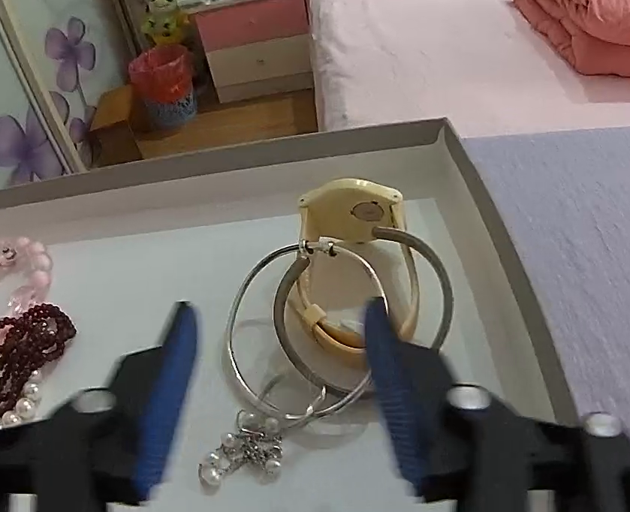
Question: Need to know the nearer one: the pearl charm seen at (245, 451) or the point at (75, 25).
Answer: pearl charm seen at (245, 451)

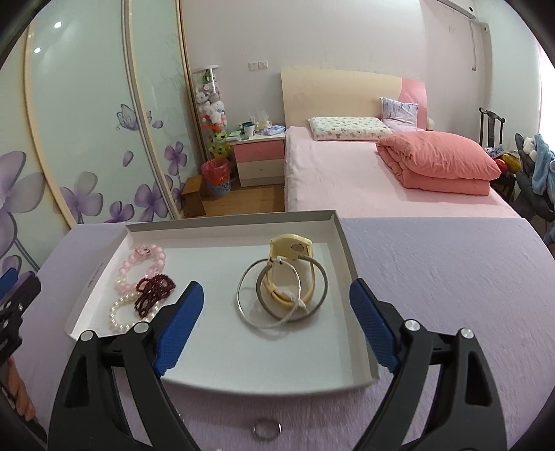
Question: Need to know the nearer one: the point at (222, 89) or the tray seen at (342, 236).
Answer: tray seen at (342, 236)

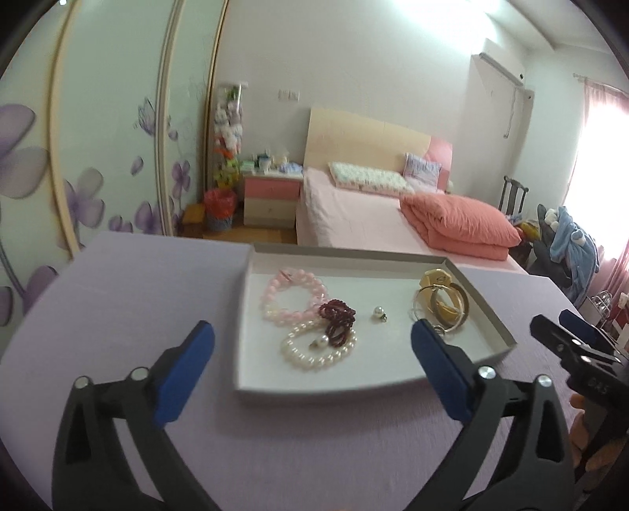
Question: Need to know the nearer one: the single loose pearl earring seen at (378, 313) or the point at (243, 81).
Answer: single loose pearl earring seen at (378, 313)

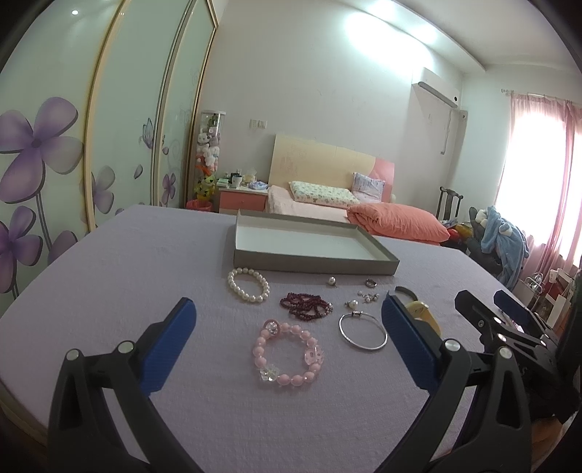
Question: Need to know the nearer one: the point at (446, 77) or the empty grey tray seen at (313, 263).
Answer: empty grey tray seen at (313, 263)

